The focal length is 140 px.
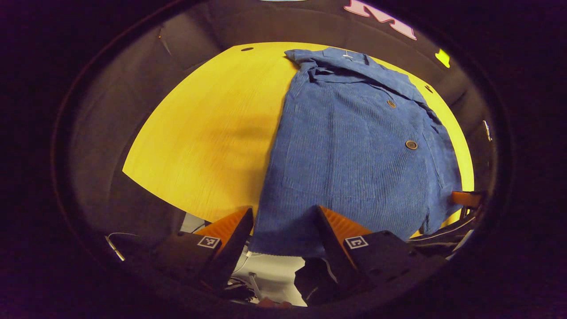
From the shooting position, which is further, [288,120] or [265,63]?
[265,63]

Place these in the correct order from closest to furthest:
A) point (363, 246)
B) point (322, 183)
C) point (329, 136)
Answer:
point (363, 246), point (322, 183), point (329, 136)

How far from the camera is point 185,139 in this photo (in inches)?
8.04

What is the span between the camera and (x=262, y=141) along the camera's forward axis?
190 mm

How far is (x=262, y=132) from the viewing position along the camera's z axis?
0.197 meters

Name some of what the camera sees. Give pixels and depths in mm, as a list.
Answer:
- blue corduroy garment [354,146]: 169 mm
- yellow wooden table [208,146]: 194 mm

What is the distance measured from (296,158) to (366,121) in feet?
0.454

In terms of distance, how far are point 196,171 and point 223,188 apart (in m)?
0.056

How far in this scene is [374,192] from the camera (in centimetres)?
14.1

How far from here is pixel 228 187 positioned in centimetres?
16.5

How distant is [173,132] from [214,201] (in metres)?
0.192

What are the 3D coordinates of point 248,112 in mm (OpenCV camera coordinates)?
(-59, -92, 216)

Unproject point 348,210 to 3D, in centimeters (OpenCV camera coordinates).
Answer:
(7.1, 6.1, 13.6)

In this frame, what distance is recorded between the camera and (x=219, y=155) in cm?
18.5

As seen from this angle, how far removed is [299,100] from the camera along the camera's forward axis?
0.678 ft

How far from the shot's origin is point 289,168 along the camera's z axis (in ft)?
0.529

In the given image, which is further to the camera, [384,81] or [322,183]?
[384,81]

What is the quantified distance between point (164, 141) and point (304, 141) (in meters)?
0.271
